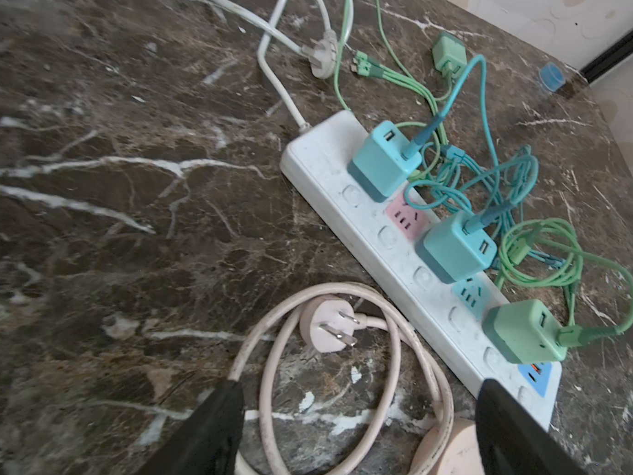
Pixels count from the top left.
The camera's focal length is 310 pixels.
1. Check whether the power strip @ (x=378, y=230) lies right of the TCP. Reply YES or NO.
YES
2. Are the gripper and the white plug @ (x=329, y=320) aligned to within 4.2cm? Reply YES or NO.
NO
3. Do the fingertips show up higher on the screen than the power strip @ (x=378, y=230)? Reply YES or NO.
NO.
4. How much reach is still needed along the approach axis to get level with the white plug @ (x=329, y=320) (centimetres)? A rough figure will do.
10cm forward.
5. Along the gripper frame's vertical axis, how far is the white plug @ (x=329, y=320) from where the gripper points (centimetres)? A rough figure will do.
6cm down.
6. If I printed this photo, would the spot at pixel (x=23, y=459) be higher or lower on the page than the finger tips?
Lower.
